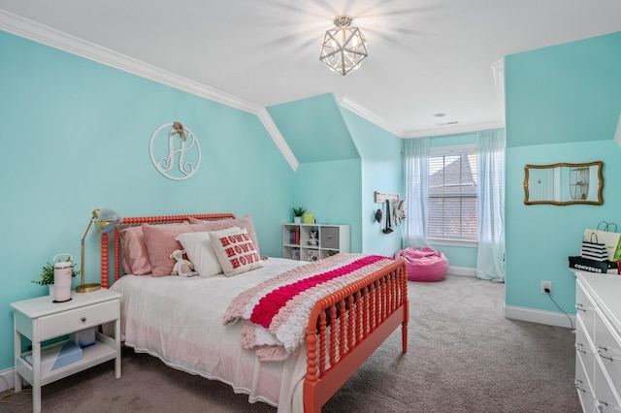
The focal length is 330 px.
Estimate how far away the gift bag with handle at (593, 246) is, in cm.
287.5
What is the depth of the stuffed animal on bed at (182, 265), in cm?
263.5
